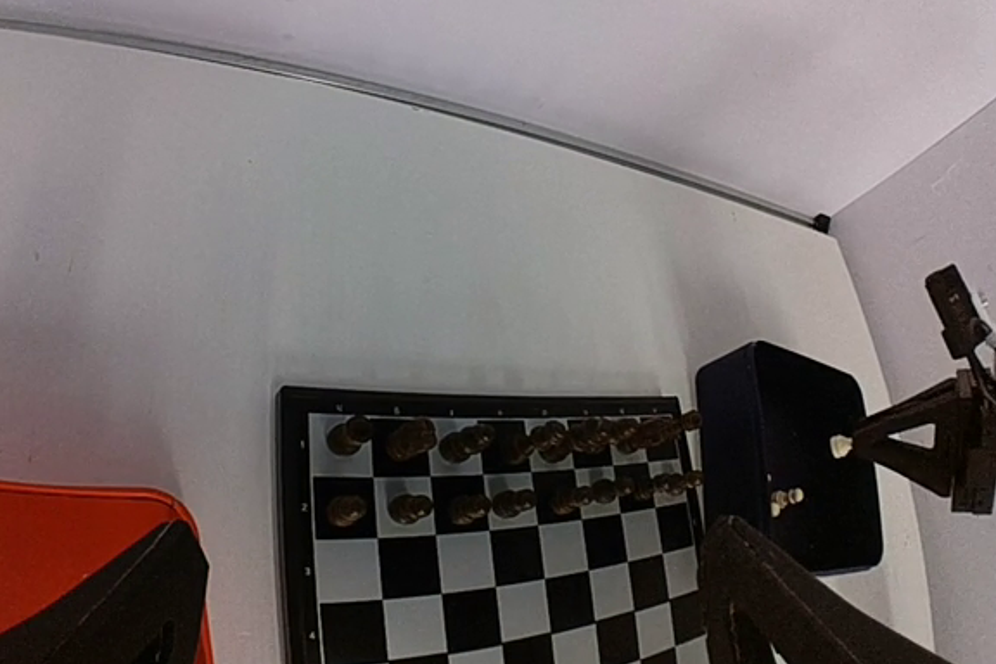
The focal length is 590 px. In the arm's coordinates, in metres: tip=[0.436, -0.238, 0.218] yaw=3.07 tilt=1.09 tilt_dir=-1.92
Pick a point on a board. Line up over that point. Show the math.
Board: pixel (542, 599)
Spot straight below the gripper: (251, 578)
Error right in the image ≈ 0.154 m
Error up in the image ≈ -0.004 m
Image right, in the arm's axes = (cos(yaw), sin(yaw)) = (cos(3.07), sin(3.07)) = (-0.997, 0.072)
Image up, in the arm's axes = (-sin(yaw), cos(yaw)) = (-0.072, -0.997)
Move = error right * image right + error up * image up = 0.154 * (-0.997, 0.072) + (-0.004) * (-0.072, -0.997) = (-0.153, 0.015) m
Target = tip + move = (0.436, -0.238) + (-0.153, 0.015) = (0.283, -0.223) m
Length of the move = sqrt((-0.153)^2 + 0.015^2) = 0.154 m
Lined up already (within 0.02 m)? 0.154 >= 0.02, so no
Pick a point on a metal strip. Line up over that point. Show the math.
Metal strip: pixel (118, 38)
Spot straight below the gripper: (251, 578)
Error right in the image ≈ -0.170 m
Error up in the image ≈ 0.338 m
Image right, in the arm's axes = (cos(yaw), sin(yaw)) = (cos(3.07), sin(3.07)) = (-0.997, 0.072)
Image up, in the arm's axes = (-sin(yaw), cos(yaw)) = (-0.072, -0.997)
Move = error right * image right + error up * image up = -0.170 * (-0.997, 0.072) + 0.338 * (-0.072, -0.997) = (0.145, -0.349) m
Target = tip + move = (0.436, -0.238) + (0.145, -0.349) = (0.581, -0.587) m
Length of the move = sqrt(0.145^2 + (-0.349)^2) = 0.378 m
Lined up already (within 0.02 m)? 0.378 >= 0.02, so no
